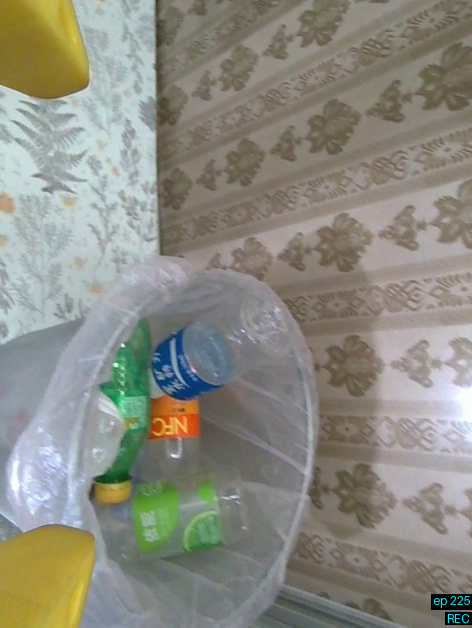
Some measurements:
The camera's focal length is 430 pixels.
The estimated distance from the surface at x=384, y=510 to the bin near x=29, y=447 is 0.371 meters.
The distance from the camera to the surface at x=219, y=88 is 0.630 meters.
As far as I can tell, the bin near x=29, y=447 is 0.252 meters from the camera.
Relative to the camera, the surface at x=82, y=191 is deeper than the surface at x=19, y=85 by 0.489 meters.
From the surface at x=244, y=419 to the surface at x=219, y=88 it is 0.477 meters.
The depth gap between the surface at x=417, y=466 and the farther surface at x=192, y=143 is 0.222 meters.
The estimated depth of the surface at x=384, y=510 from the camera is 0.460 meters.
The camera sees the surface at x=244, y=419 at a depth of 0.462 meters.
